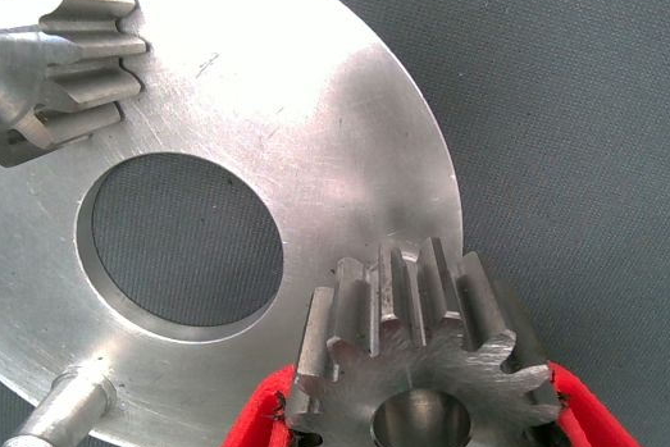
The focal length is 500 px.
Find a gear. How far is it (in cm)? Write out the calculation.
Location: (420, 388)
Opposite edges: (304, 432), (529, 326)
Apparent size = sqrt((529 - 304)^2 + (432 - 326)^2) = 249 px
Real size: about 3.9 cm
Distance from the camera = focal length * real size / apparent size = 500 * 3.9 / 249 = 7.8 cm
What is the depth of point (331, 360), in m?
0.075
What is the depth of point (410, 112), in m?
0.105
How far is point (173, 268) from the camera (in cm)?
12.7
